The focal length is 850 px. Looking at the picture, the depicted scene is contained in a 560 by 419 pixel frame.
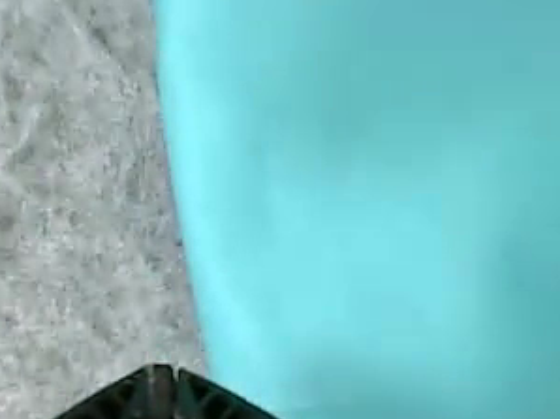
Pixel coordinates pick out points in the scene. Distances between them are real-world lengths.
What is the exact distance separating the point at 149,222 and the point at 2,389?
2.10 inches

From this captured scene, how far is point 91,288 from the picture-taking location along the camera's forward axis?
188mm

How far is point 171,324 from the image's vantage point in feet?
0.632

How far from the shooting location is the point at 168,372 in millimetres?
125

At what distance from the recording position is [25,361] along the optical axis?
0.191m

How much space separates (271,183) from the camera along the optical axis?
0.583 ft

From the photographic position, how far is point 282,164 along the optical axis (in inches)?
6.98

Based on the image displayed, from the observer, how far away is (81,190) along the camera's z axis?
18.2 centimetres

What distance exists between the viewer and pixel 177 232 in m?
0.187

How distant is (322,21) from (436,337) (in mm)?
72

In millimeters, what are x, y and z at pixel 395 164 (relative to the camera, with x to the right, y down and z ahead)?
(24, -9, 180)

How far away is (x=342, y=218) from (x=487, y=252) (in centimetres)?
3.2

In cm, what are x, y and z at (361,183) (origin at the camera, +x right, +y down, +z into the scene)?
(1.7, -0.5, 18.0)

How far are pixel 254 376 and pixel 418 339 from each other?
0.120 feet

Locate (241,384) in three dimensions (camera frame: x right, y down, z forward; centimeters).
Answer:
(-0.8, 3.8, 18.6)

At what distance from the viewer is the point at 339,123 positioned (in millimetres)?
177

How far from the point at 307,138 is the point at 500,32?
0.043m
